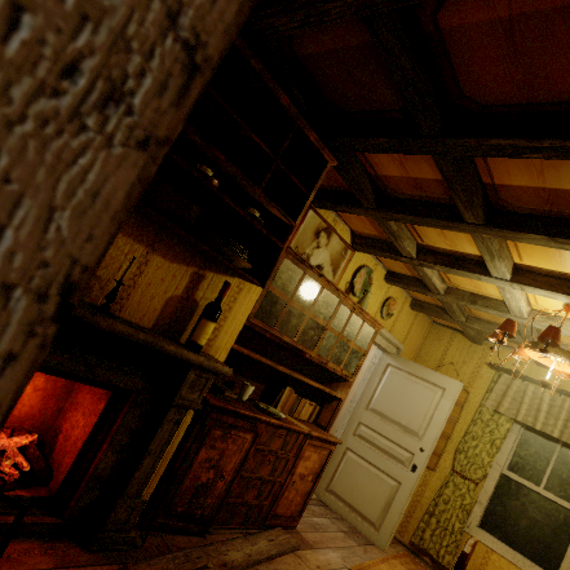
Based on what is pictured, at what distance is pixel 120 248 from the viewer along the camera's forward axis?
2202 millimetres

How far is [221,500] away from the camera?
3036mm

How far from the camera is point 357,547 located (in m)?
4.30

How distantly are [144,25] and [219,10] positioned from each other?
0.25 feet

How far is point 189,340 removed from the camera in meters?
2.49

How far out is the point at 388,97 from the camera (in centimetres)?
223

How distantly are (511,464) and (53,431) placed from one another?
4981 mm

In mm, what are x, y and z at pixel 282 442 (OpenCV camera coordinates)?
(-18, 1365, 3506)

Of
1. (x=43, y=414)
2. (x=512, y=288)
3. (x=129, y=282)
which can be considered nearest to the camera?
(x=129, y=282)

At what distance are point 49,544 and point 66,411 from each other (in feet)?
2.47

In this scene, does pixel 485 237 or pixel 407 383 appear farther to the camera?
pixel 407 383

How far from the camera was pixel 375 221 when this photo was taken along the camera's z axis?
384 cm

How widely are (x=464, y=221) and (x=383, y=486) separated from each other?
11.3 ft

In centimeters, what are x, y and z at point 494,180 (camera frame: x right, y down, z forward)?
(122, -60, 240)

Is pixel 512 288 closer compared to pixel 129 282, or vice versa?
pixel 129 282

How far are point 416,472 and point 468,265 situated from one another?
2563 mm

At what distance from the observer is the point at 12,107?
0.97 feet

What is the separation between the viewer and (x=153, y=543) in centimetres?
263

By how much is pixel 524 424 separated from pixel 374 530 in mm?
2250

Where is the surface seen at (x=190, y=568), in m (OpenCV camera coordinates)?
(-0.58, 1.75, 2.49)

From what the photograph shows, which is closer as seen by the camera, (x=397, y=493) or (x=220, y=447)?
(x=220, y=447)

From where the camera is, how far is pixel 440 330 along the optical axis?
608cm

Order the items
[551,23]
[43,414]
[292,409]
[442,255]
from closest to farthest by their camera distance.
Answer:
[551,23]
[43,414]
[442,255]
[292,409]
